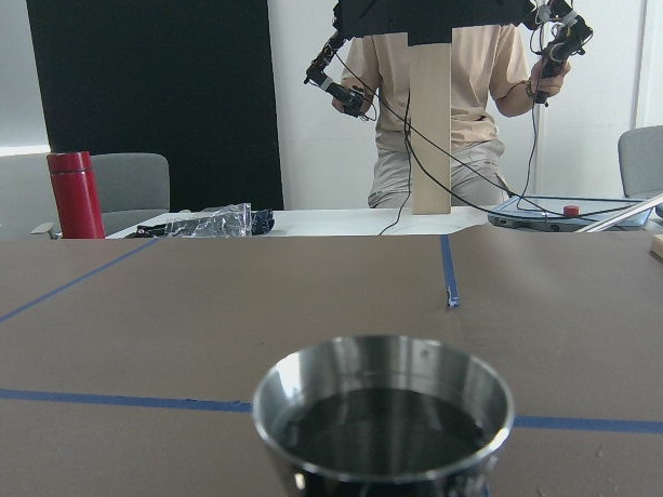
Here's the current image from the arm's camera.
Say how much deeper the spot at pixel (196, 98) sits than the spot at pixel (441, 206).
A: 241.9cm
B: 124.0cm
B
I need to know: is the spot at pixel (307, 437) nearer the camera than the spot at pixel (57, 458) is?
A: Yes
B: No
A
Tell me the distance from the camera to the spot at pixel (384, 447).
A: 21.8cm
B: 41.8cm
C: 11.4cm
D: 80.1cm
C
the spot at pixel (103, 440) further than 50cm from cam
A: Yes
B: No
B
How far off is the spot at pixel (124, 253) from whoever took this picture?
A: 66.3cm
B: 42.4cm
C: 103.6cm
A
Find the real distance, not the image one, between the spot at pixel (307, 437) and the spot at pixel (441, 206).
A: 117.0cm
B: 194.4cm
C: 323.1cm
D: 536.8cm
A
